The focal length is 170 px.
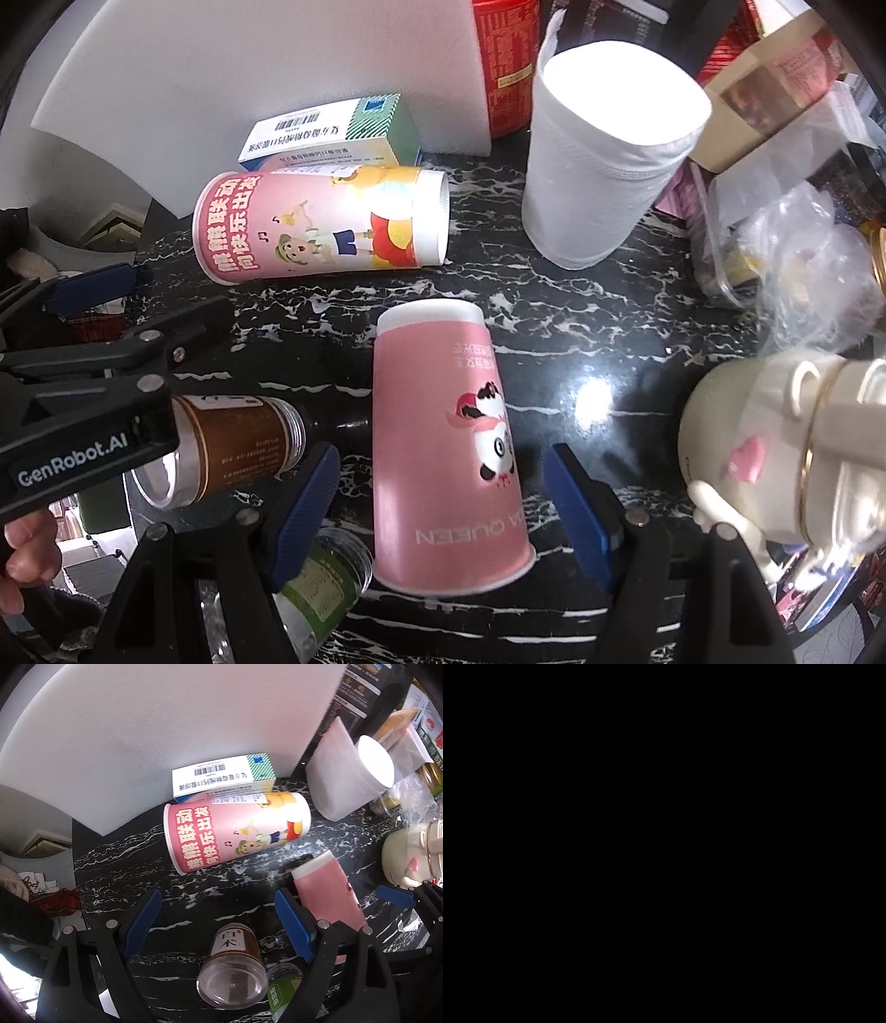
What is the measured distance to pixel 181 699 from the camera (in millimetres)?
97

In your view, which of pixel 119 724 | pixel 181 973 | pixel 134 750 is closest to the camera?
pixel 119 724

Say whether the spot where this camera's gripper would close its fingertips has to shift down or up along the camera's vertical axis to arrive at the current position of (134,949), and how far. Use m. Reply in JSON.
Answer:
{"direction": "down", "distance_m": 0.021}

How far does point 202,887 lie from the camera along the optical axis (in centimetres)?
24.1

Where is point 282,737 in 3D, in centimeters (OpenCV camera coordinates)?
(7.3, -11.9, 15.8)

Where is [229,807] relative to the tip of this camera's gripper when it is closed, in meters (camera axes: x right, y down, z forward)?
(0.012, -0.071, 0.048)

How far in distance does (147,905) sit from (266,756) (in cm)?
20.2

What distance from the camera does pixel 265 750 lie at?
0.607 ft

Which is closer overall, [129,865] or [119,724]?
[119,724]

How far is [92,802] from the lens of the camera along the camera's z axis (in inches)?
7.30

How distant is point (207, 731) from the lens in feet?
0.469

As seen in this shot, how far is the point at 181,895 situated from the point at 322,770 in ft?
0.911

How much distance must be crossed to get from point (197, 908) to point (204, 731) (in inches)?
9.03

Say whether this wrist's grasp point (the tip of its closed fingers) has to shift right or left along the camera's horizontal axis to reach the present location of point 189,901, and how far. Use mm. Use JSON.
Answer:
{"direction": "left", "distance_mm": 43}

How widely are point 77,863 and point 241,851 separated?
0.347m

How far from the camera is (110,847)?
0.884ft

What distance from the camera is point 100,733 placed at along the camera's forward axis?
3.93 inches

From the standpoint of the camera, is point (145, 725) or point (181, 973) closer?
point (145, 725)

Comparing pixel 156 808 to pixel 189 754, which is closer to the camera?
pixel 189 754

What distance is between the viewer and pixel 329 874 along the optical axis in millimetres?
163

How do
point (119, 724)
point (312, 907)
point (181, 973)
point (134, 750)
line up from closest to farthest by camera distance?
point (119, 724)
point (134, 750)
point (312, 907)
point (181, 973)

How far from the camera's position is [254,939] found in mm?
181

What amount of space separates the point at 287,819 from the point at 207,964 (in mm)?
168

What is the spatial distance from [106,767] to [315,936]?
231 millimetres

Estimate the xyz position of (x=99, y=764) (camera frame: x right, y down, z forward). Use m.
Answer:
(-0.127, -0.083, 0.135)

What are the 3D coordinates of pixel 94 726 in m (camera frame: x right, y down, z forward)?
(-0.105, -0.097, 0.089)

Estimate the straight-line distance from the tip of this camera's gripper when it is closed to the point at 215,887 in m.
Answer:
0.113
